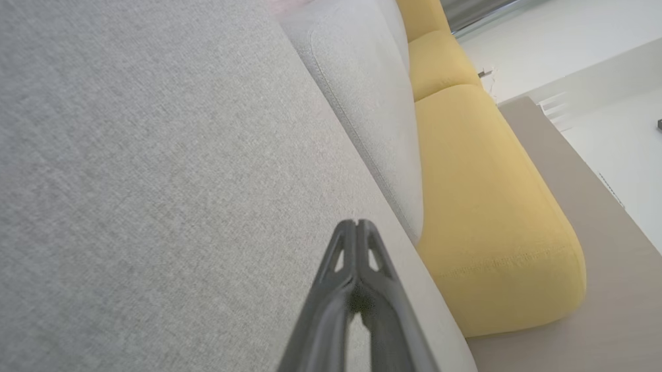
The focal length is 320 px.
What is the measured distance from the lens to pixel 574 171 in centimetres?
116.5

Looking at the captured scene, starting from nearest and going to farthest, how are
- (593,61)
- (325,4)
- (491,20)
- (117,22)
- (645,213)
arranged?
1. (117,22)
2. (325,4)
3. (645,213)
4. (593,61)
5. (491,20)

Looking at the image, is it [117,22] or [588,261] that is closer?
[117,22]

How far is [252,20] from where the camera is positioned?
0.319 meters

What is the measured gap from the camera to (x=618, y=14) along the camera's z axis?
1.887 m

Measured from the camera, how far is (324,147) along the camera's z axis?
1.122 feet

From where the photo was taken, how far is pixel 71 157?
0.136 meters

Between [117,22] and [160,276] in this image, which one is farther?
[117,22]

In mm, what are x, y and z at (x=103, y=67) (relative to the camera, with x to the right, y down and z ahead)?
(-109, -57, 162)

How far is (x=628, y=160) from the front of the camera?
1.363 m

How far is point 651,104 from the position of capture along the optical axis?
153.5 cm

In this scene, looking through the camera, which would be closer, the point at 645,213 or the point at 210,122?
the point at 210,122

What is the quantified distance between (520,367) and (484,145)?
0.670 m

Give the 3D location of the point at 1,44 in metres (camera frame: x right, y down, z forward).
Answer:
(-0.128, -0.055, 0.129)

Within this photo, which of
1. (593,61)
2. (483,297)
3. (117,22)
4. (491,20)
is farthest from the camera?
(491,20)

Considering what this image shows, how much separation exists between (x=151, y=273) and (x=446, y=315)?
20.80 inches

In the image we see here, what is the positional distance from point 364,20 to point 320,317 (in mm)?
1037

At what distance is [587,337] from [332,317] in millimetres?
1001

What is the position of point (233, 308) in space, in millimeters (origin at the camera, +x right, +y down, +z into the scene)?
(-53, 67, 175)

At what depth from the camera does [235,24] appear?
284 mm

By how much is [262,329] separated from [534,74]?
2.205m

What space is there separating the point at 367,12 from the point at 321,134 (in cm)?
89.3

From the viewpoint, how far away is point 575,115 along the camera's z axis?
1.749m
